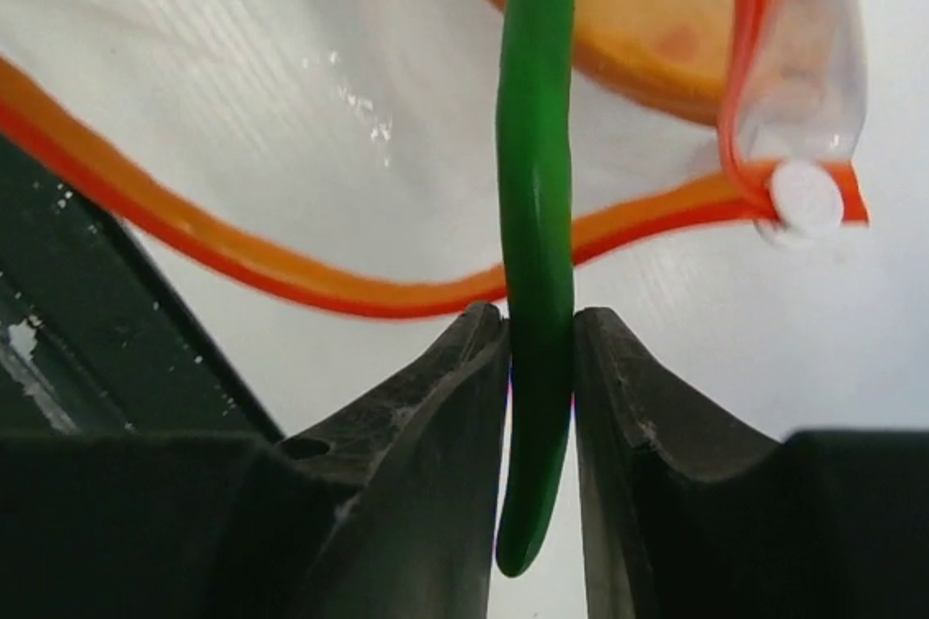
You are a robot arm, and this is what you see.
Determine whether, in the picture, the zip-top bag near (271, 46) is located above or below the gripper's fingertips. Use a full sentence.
The zip-top bag near (271, 46) appears above the gripper's fingertips in the picture.
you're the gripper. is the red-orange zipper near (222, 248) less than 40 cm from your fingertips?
Yes
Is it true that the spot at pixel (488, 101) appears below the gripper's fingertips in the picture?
No.
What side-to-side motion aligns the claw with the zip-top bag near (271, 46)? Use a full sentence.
Relative to the jaws, the side-to-side position of the zip-top bag near (271, 46) is 11.0 cm to the left.
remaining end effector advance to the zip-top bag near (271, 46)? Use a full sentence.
The zip-top bag near (271, 46) lies ahead of the gripper tips, along the gripper axis, by 15.3 cm.
